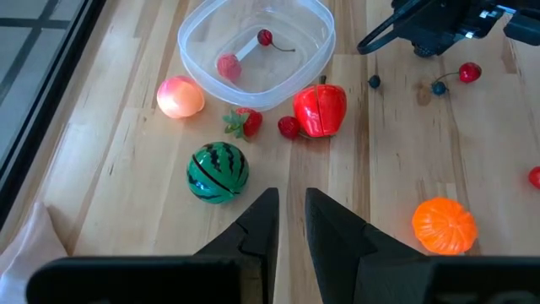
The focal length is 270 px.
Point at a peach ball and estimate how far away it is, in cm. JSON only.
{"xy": [179, 97], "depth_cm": 31.0}
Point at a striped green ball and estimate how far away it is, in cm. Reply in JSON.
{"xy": [218, 171], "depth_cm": 25.0}
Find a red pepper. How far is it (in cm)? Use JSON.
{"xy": [321, 111], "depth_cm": 28.2}
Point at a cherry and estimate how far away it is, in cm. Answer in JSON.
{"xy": [266, 38], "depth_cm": 36.2}
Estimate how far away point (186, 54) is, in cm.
37.6
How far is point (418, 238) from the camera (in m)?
0.256
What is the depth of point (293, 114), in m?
0.330
